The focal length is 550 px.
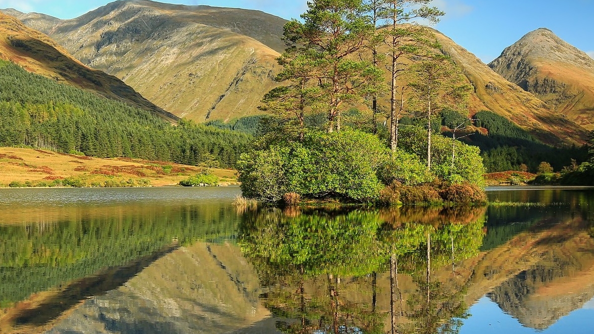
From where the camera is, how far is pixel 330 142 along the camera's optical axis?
4851cm

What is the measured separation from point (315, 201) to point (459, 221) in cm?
1688

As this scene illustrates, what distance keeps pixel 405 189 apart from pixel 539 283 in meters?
35.8

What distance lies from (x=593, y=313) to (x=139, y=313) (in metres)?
11.0

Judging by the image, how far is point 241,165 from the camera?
171ft

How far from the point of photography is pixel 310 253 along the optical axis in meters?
21.6

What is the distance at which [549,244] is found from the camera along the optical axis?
2605 cm

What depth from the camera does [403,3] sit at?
2036 inches

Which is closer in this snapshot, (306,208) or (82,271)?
(82,271)

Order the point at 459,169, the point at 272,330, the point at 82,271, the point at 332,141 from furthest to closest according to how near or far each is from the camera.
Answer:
the point at 459,169, the point at 332,141, the point at 82,271, the point at 272,330

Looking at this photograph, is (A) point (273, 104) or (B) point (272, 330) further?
(A) point (273, 104)

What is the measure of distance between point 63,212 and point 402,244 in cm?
3127

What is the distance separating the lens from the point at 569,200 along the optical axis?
65549 mm

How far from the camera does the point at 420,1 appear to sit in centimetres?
5159

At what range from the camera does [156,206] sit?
55920mm

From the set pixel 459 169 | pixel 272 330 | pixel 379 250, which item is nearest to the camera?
pixel 272 330

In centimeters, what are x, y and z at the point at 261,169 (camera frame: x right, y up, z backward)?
(-322, -22, -4899)

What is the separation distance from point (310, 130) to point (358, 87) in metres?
5.77

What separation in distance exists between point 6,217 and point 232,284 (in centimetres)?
3010

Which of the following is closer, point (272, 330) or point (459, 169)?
point (272, 330)

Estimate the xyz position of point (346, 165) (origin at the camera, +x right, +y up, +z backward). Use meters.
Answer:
(4.28, 0.10, -49.00)

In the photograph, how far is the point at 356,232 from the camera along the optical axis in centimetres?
2910

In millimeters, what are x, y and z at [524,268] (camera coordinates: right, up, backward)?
(7765, -3543, -19593)
